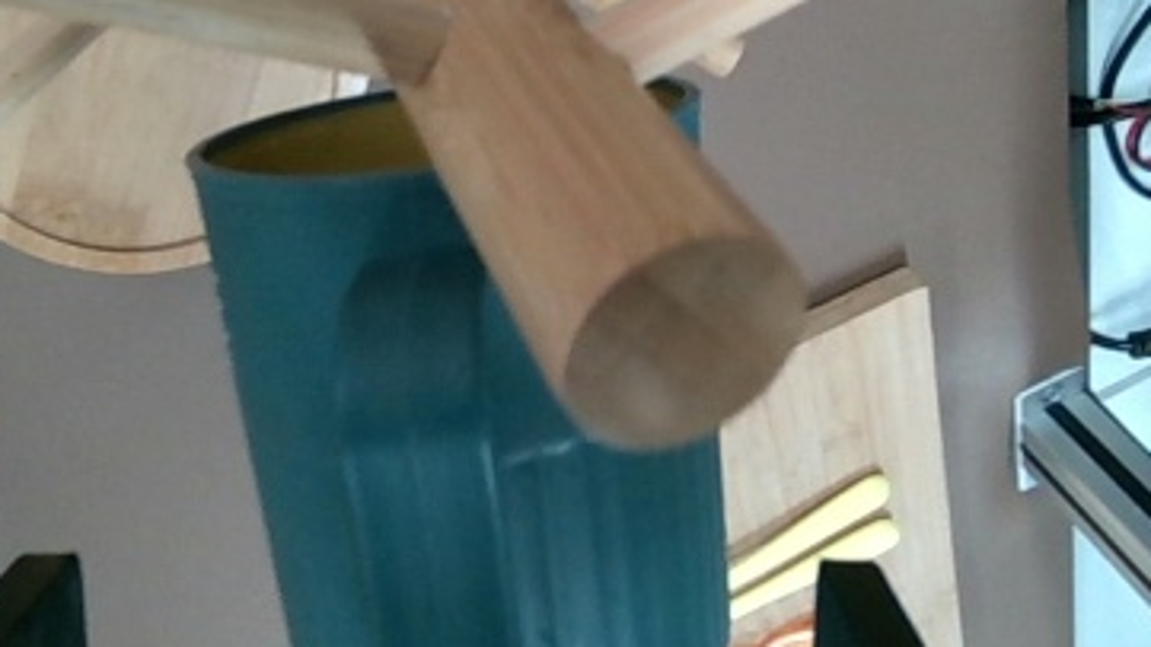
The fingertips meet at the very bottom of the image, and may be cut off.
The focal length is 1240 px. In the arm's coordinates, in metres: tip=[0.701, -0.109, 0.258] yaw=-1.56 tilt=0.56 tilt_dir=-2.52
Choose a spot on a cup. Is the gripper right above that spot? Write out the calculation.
Cup: at (451, 501)
Spot straight below the gripper: (449, 630)
Error right in the picture ≈ 0.000 m
Error up in the picture ≈ 0.029 m
Picture right, in the arm's axes = (cos(yaw), sin(yaw)) = (cos(-1.56), sin(-1.56)) = (0.011, -1.000)
Picture up, in the arm's axes = (-sin(yaw), cos(yaw)) = (1.000, 0.011)
Move = error right × picture right + error up × picture up = 0.000 × (0.011, -1.000) + 0.029 × (1.000, 0.011) = (0.029, 0.000) m
Target = tip + move = (0.701, -0.109) + (0.029, 0.000) = (0.730, -0.109) m
Length of the move = √(0.029² + 0.000²) = 0.029 m
Lined up (within 0.02 m)? 0.029 ≥ 0.02, so no
